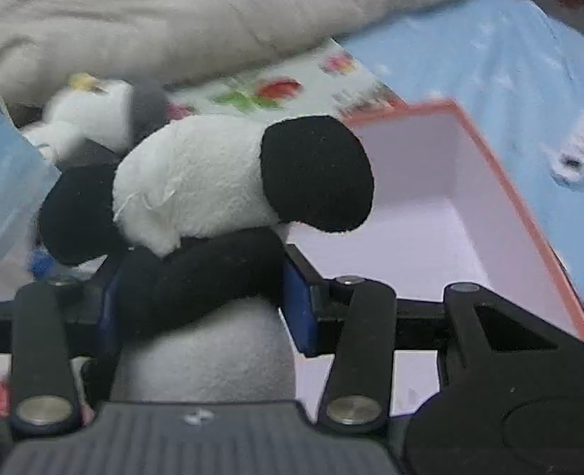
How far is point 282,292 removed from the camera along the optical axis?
0.123 m

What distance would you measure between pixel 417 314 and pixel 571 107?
658mm

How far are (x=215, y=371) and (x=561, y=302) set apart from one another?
283mm

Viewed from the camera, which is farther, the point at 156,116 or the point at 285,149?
the point at 156,116

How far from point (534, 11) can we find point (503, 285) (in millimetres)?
628

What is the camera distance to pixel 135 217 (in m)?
0.127

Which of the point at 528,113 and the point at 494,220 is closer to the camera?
the point at 494,220

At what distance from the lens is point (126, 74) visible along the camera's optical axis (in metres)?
0.710

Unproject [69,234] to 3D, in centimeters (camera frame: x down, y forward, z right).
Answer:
(0.1, 14.0, -6.2)

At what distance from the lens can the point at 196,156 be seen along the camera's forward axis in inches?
4.90

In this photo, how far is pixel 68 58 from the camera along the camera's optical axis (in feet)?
2.240

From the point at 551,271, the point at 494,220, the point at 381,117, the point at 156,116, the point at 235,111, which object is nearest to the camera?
the point at 551,271

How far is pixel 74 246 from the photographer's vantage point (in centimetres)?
14.0

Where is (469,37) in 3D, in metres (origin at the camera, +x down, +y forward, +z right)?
(-0.305, 0.774, 0.296)

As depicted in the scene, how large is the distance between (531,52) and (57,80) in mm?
719

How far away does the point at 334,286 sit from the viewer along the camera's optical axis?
10.5 cm

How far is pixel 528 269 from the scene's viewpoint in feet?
1.197

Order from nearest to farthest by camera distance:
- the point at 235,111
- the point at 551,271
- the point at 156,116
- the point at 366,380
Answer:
1. the point at 366,380
2. the point at 551,271
3. the point at 156,116
4. the point at 235,111

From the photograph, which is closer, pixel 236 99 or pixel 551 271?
pixel 551 271

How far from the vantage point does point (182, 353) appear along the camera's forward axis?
0.360 feet

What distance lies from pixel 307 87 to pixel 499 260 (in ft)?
1.349

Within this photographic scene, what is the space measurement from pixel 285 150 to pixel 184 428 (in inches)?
3.13

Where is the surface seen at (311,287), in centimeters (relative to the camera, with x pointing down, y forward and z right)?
(1.0, 10.8, 0.4)
